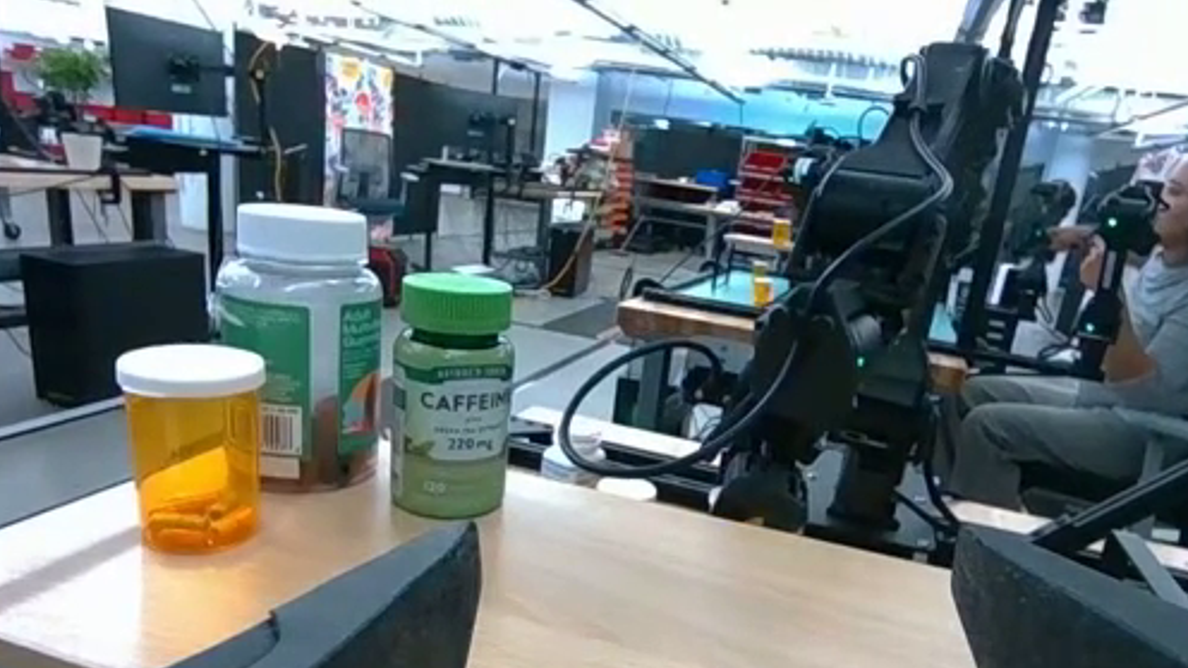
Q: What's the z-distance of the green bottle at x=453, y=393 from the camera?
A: 30.9 centimeters
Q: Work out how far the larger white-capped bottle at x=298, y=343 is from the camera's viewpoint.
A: 30.4 centimeters
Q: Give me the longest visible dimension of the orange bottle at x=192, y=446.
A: 7.5 centimeters
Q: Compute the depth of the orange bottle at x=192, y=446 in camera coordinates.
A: 26.7 centimeters
